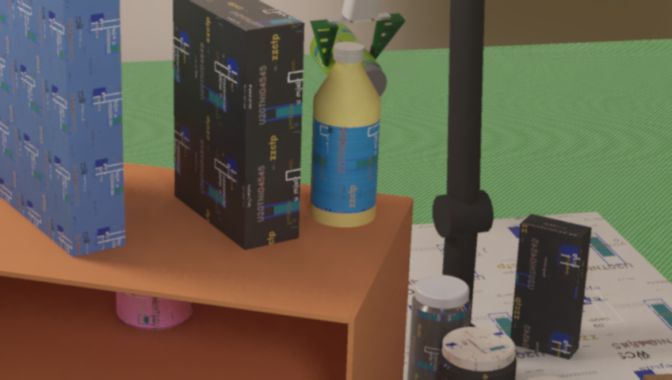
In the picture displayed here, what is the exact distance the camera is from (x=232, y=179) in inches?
56.94

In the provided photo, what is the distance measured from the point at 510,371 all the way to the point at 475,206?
216 mm

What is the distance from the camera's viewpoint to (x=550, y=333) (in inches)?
72.94

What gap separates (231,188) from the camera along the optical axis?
4.766 ft

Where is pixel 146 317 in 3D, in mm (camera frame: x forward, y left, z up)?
(1574, 201, -135)

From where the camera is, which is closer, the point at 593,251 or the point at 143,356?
the point at 143,356

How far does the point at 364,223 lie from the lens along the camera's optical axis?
1519mm

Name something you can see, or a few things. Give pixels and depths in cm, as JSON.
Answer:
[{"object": "box", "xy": [550, 285], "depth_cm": 183.0}]

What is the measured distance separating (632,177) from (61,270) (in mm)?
3768

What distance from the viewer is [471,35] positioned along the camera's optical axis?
5.577 ft

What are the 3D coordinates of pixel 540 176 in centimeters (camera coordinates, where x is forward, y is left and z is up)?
(493.0, -67.9, 4.3)

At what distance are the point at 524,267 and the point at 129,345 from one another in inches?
21.13

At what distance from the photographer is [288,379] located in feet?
4.92

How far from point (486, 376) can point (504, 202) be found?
310.7 cm

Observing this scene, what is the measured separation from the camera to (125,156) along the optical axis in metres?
4.98

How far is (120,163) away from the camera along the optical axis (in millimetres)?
1419

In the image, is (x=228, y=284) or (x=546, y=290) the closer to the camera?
(x=228, y=284)

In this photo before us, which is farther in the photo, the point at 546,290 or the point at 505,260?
the point at 505,260
